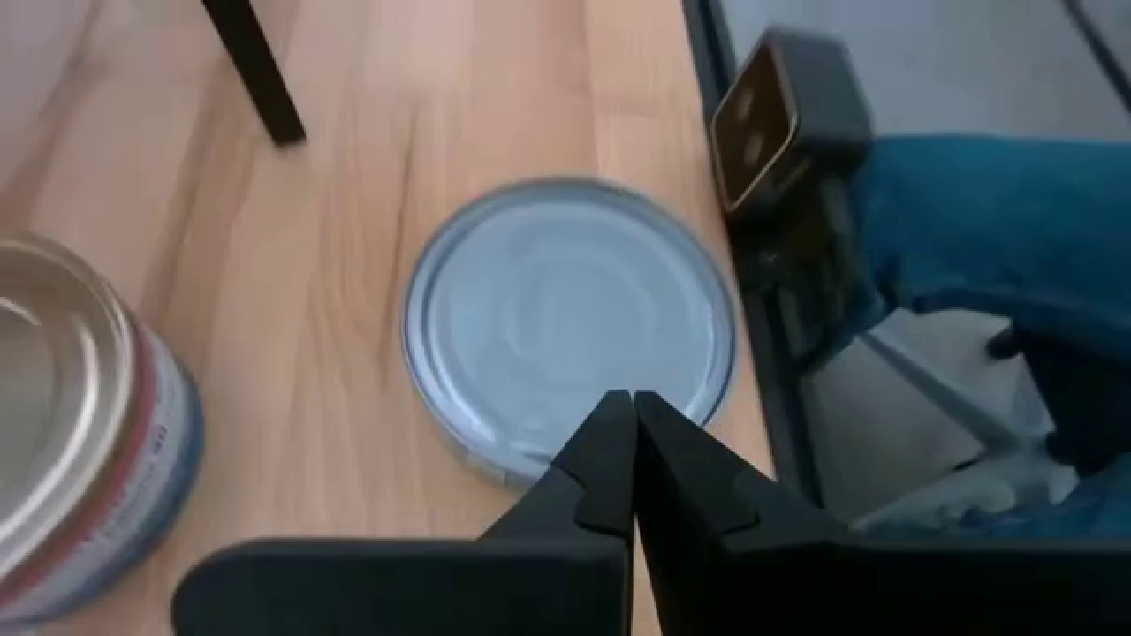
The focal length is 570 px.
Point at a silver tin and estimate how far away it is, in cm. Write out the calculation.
Location: (569, 325)
Opposite edges: (412, 374), (714, 264)
Apparent size = sqrt((714 - 412)^2 + (374 - 264)^2) = 321 px
Actual size ≈ 8.8 cm
Depth = focal length * actual size / apparent size = 570 * 8.8 / 321 = 15.6 cm
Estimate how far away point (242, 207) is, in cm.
18.4
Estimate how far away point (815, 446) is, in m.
0.178
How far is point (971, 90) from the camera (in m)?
1.490
